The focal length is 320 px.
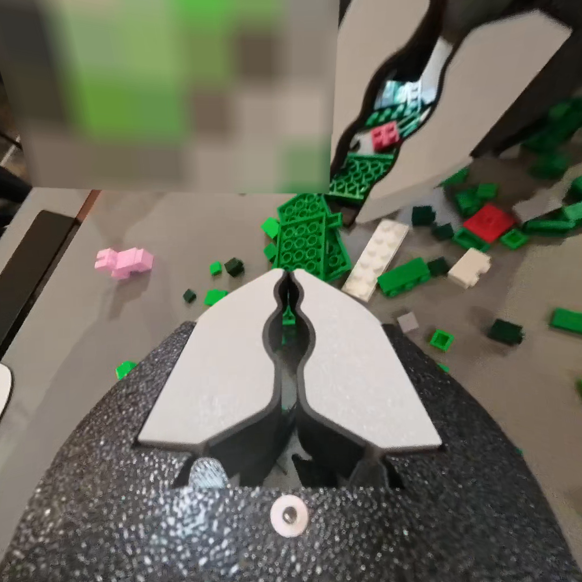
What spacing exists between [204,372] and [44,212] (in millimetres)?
440

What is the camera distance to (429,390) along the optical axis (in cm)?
7.5

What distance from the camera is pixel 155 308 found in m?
0.24

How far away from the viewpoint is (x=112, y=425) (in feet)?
0.21

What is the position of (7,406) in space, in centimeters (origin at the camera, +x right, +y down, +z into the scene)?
(-25.4, 10.3, 27.8)

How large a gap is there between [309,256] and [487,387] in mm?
105

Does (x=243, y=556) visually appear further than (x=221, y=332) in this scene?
No

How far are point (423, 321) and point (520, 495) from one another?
0.10 m

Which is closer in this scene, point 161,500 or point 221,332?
point 161,500

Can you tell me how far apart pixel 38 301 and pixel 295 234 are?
295 millimetres

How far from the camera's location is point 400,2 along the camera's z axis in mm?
111

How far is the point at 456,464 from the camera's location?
0.06 m

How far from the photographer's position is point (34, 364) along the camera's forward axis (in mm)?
283

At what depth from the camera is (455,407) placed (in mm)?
72

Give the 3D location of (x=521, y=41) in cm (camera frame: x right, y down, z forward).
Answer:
(7.3, -7.9, 10.3)

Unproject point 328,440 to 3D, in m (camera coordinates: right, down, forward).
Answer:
(0.008, 0.034, 0.071)

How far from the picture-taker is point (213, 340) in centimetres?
8.9

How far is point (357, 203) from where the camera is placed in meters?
0.19

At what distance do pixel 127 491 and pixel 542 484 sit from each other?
141 millimetres
